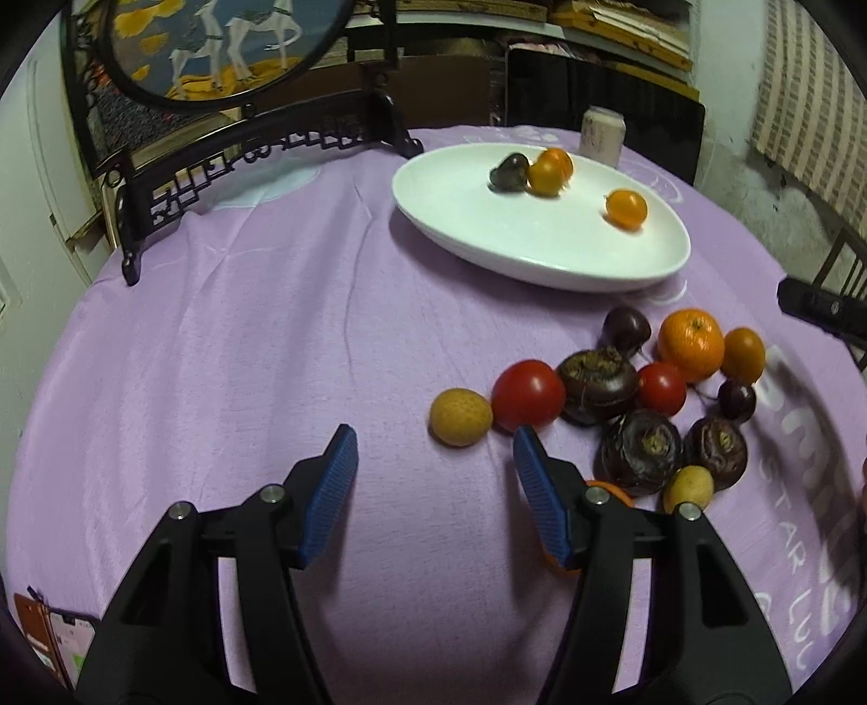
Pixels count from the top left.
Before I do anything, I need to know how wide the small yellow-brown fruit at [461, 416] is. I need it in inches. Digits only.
1.0
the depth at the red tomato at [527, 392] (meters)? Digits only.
0.127
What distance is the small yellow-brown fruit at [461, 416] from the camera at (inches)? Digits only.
4.9
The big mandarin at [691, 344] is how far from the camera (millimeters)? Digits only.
141
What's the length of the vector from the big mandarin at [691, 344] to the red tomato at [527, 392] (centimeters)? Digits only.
10.6
